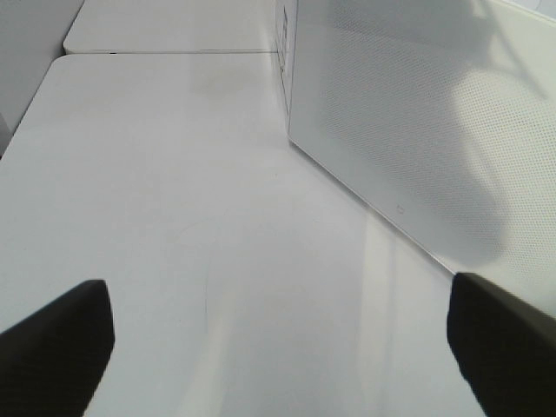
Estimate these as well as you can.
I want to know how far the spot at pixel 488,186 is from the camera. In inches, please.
13.3 inches.
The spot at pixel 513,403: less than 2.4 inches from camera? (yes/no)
No.
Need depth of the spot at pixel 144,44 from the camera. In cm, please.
69.8 centimetres.
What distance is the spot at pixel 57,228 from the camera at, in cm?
44.8 centimetres.
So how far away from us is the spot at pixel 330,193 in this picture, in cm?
49.2 centimetres.
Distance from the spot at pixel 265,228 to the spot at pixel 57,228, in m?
0.215 metres.
